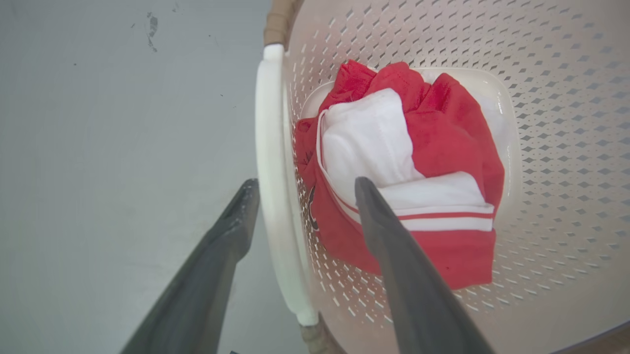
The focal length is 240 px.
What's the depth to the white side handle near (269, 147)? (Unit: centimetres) 8.6
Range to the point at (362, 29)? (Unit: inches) 7.3
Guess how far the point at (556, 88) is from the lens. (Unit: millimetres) 230
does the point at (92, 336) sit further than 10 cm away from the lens Yes.
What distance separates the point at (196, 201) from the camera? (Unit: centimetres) 25.9
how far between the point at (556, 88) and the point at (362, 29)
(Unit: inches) 8.4
